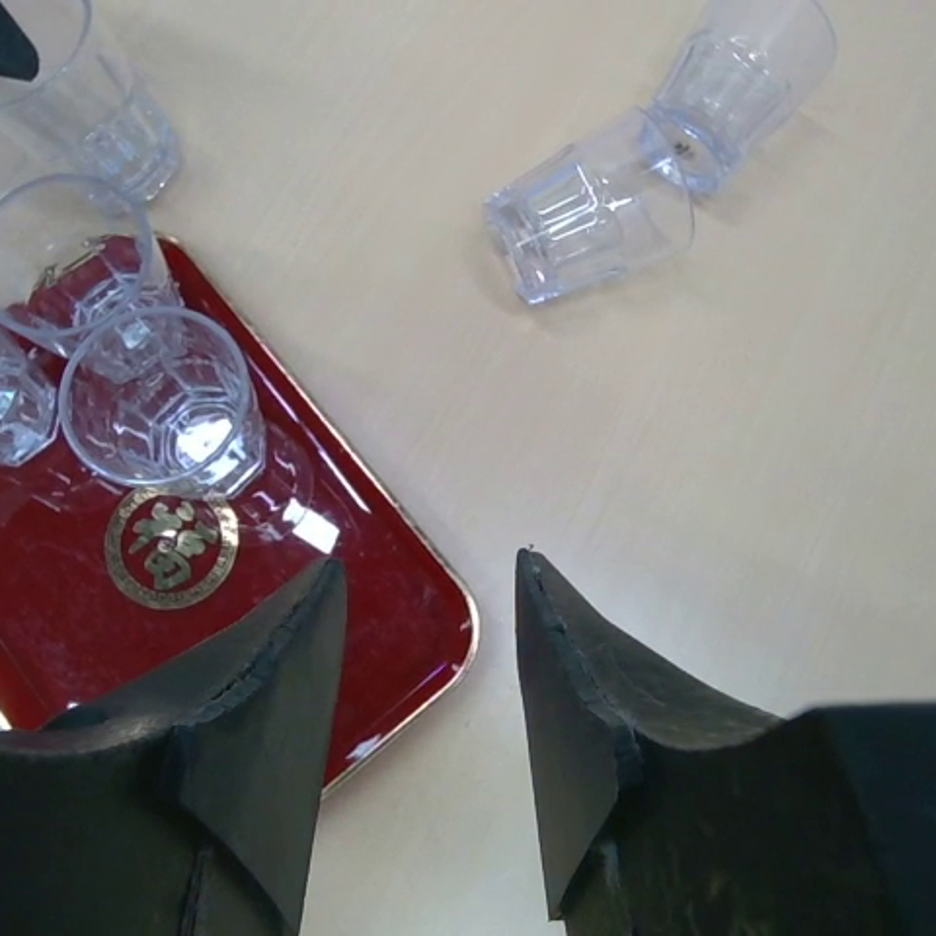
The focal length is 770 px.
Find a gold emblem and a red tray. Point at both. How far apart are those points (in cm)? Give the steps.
Gold emblem: pixel (172, 545), depth: about 31.7 cm
Red tray: pixel (30, 566), depth: about 31.3 cm
Difference across the image: about 5.8 cm
Depth difference = 31.7 - 31.3 = 0.4 cm
Total distance = sqrt(difference across the image^2 + depth difference^2) = sqrt(5.8^2 + 0.4^2) = 5.8 cm
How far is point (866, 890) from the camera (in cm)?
2.9
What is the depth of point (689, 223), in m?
0.333
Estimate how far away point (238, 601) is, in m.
0.313
